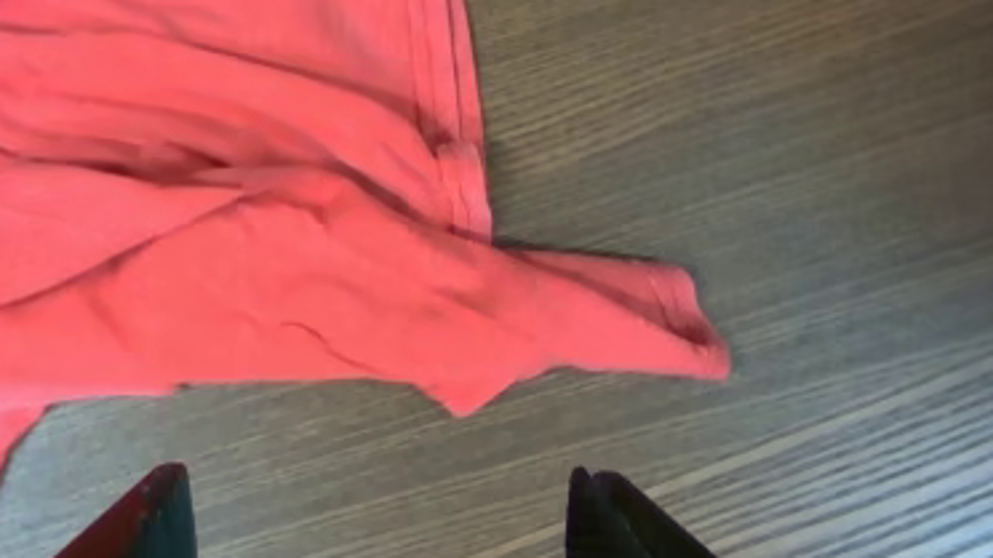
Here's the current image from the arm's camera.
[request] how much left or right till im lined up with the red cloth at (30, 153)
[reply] 0.140 meters left
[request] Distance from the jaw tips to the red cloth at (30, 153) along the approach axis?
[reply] 0.228 meters
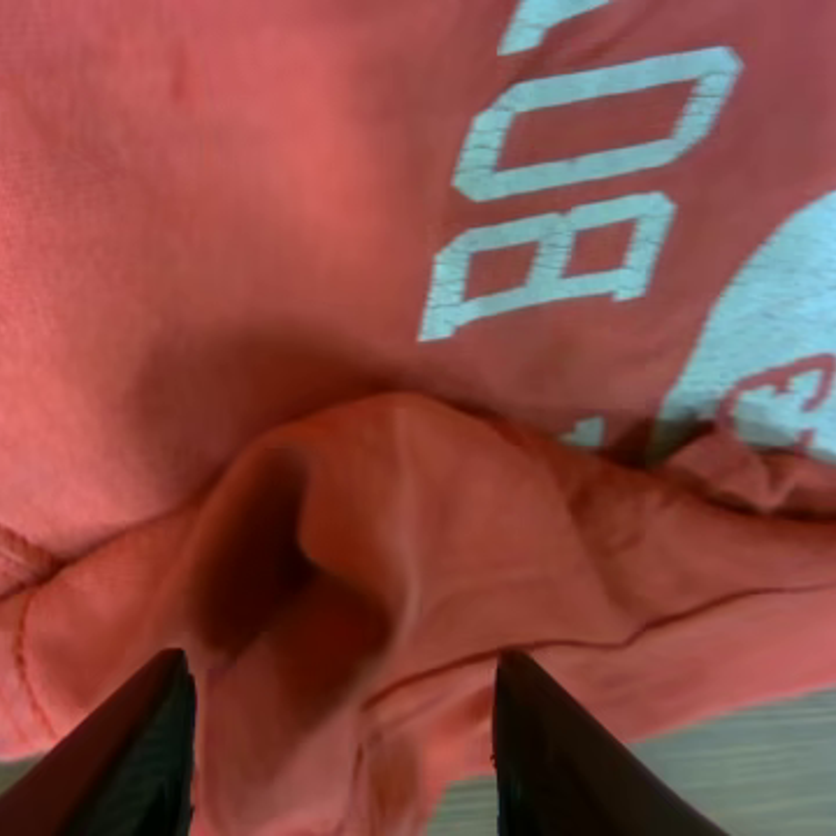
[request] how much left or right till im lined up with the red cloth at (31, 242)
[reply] 0.039 meters left
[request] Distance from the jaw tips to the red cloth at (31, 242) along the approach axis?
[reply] 0.024 meters
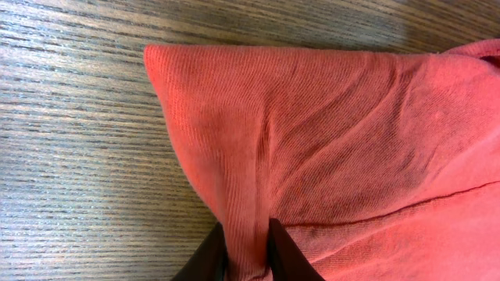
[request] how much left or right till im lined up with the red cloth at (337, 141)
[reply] 0.033 meters right
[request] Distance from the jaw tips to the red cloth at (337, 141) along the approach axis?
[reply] 0.012 meters
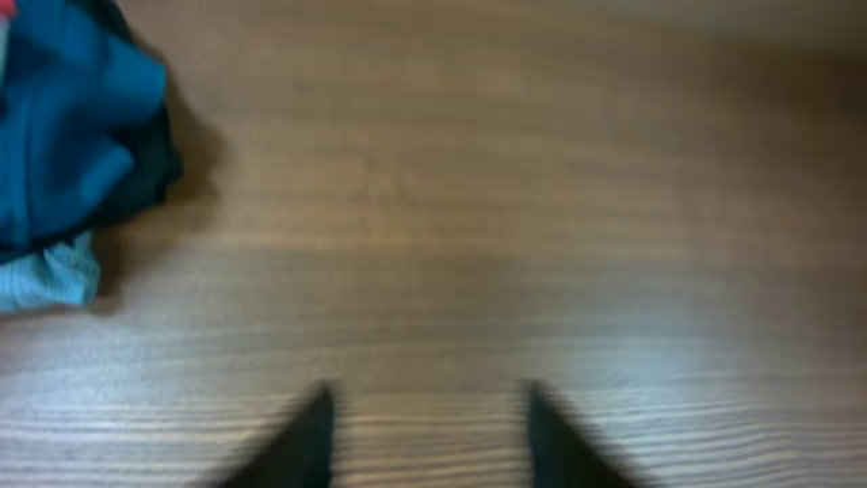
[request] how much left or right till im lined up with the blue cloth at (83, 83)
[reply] 0.221 meters left
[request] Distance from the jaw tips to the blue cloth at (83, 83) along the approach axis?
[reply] 0.220 meters
